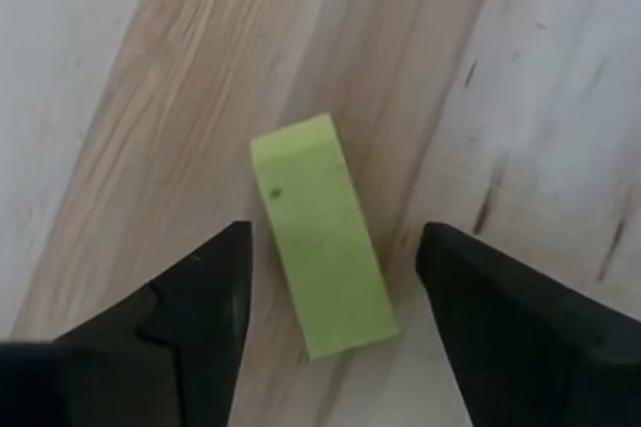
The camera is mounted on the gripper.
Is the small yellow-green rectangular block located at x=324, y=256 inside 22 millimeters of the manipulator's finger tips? yes
